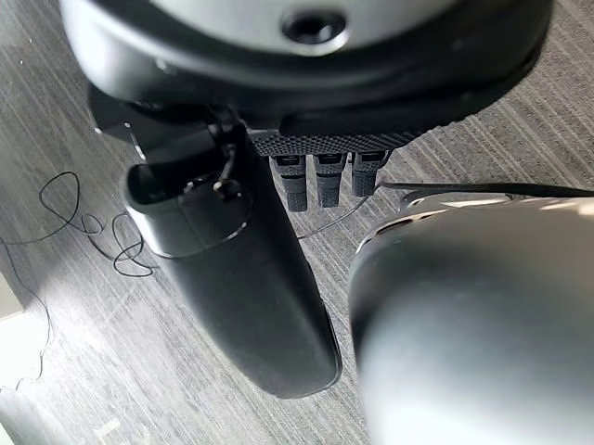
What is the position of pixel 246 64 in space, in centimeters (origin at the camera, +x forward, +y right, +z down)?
(4.3, -0.8, -2.6)

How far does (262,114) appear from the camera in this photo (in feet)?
0.18

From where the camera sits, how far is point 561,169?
0.55 meters

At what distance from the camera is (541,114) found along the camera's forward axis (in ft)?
1.78

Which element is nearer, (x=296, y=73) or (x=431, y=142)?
(x=296, y=73)

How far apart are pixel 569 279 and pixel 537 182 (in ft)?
2.12

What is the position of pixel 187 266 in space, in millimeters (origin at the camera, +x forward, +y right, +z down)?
(63, -25, 8)

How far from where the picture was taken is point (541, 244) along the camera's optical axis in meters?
0.09

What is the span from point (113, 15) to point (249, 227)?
0.131 ft

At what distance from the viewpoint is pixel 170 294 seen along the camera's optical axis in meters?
0.90

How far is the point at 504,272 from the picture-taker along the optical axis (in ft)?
0.29

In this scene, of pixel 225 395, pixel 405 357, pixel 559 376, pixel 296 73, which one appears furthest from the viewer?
pixel 225 395

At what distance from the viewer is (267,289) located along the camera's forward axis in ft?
0.22

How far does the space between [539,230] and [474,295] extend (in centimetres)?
3.7

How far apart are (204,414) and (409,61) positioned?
1.16 m

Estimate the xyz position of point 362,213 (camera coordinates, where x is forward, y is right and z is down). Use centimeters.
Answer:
(59.9, 13.9, -3.9)

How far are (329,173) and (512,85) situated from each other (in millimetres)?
105

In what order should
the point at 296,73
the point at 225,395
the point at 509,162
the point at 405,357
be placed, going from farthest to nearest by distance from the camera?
the point at 225,395 → the point at 509,162 → the point at 405,357 → the point at 296,73

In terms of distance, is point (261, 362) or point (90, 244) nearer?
point (261, 362)

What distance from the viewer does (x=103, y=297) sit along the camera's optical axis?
1.07 m

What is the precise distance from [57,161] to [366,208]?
112.0 centimetres

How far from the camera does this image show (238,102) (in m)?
0.05

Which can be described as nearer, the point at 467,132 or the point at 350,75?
the point at 350,75
